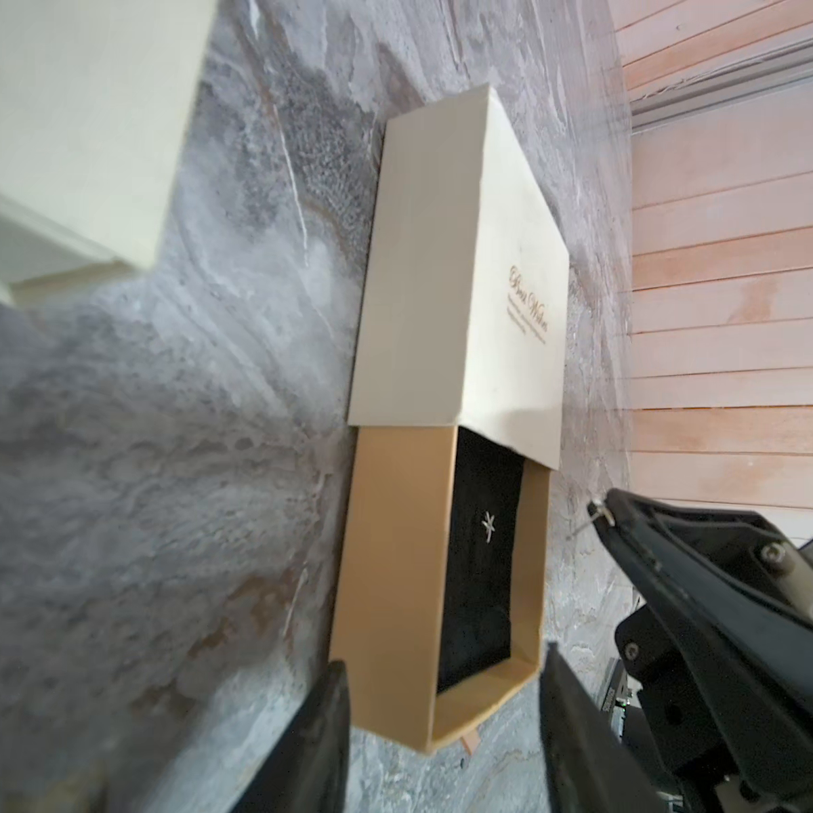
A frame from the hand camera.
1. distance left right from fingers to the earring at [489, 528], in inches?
0.6 in to the right
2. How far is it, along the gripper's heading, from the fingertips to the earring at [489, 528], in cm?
6.3 cm
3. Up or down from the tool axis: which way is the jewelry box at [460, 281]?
up
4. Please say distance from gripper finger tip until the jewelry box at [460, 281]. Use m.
0.085 m
